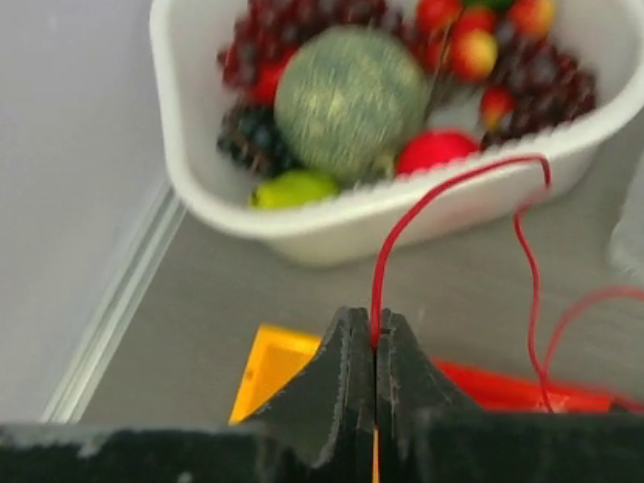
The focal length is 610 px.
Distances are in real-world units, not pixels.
how far between the spot at pixel (251,288) and the spot at pixel (528,229)
=> roughly 24.1 cm
Order the spot at pixel (615,309) and the spot at pixel (190,257) by distance to the camera: which is closest?
=> the spot at pixel (615,309)
the depth at the spot at pixel (311,317)?
=> roughly 51.3 cm
Is the camera more than 30 cm away from the spot at pixel (251,288)?
=> yes
camera to the spot at pixel (627,111) distance pls
=> roughly 35.5 cm
Estimate the camera's range to the spot at pixel (528,229).
=> roughly 49.5 cm
Length of the straight line joining the spot at pixel (615,309) and the spot at pixel (190,257)?
=> roughly 36.4 cm
What is the distance between the spot at pixel (627,111) and the spot at pixel (560,218), measured point to point?
=> roughly 14.9 cm
